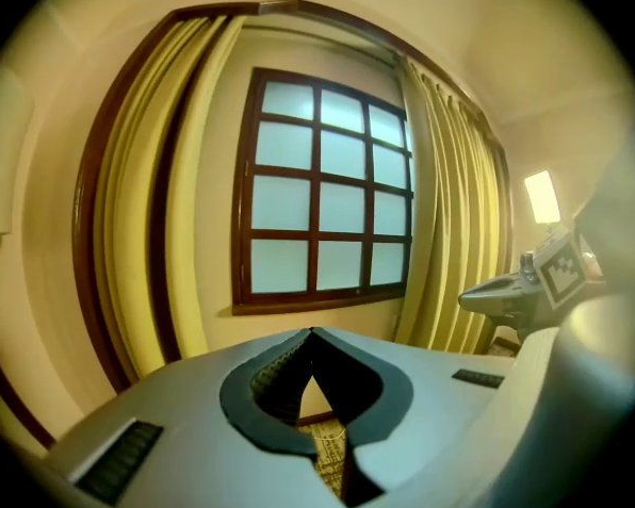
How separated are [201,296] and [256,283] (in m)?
0.224

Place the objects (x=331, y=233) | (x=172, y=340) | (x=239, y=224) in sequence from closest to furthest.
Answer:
(x=172, y=340) → (x=239, y=224) → (x=331, y=233)

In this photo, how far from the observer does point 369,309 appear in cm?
79.0

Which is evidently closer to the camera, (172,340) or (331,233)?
(172,340)

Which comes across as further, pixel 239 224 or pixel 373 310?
pixel 373 310

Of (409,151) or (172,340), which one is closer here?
(172,340)

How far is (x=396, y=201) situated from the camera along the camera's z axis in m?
0.788

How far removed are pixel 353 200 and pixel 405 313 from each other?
0.610 m

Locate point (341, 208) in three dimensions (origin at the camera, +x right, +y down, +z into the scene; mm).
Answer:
(107, -203, 690)

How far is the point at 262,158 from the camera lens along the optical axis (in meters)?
0.557

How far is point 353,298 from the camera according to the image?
0.742 m

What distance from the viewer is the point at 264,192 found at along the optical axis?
1.905ft

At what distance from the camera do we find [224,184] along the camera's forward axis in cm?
51.4

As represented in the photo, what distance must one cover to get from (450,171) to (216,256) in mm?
1246

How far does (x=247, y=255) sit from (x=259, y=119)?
0.568 m

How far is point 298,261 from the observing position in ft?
2.164

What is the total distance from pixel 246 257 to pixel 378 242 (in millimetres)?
613

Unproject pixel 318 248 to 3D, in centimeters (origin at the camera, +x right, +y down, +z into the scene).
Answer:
(0.2, -2.3, 67.8)

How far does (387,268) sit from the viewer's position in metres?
0.816

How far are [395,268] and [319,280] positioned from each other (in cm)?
44.6

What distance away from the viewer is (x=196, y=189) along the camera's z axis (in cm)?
47.9

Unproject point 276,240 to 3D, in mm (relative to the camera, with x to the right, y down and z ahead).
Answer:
(-163, -55, 620)

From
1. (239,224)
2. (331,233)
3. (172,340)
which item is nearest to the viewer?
(172,340)
